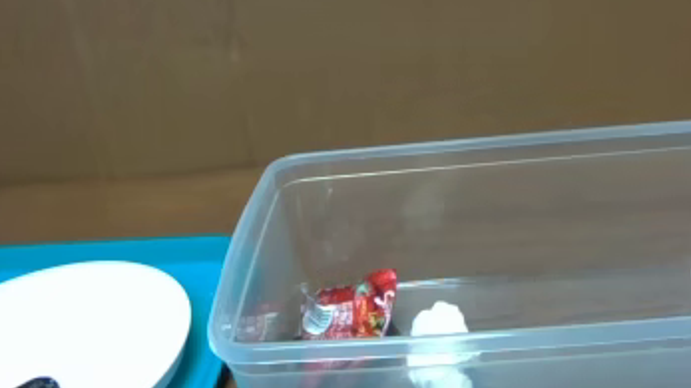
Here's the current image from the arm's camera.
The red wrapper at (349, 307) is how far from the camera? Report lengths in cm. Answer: Approximately 39.7 cm
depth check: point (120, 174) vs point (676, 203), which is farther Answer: Point (120, 174)
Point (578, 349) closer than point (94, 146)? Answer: Yes
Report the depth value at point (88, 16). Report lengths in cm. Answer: Approximately 59.5 cm
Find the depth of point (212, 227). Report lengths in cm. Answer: Approximately 55.3 cm
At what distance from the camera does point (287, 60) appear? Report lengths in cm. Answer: Approximately 60.4 cm
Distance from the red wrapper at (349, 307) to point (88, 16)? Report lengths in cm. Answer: Approximately 38.6 cm
